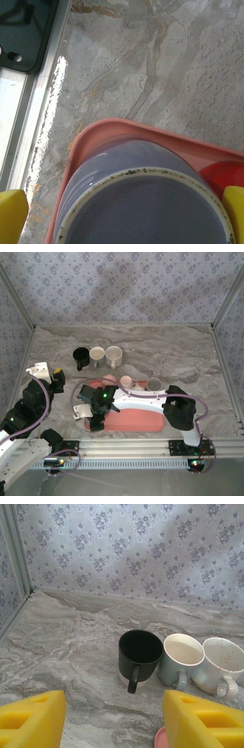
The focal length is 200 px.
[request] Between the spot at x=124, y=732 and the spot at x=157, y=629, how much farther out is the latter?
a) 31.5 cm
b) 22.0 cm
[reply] b)
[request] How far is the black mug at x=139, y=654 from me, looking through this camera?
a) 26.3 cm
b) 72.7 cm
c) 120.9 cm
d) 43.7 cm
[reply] d)
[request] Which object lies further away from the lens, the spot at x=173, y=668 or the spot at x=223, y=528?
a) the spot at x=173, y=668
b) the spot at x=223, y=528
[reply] b)
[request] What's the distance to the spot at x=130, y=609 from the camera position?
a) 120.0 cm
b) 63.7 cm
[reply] b)
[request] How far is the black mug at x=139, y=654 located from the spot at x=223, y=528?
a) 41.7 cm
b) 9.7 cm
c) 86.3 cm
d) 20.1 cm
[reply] a)
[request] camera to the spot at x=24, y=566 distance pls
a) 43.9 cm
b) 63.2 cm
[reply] b)
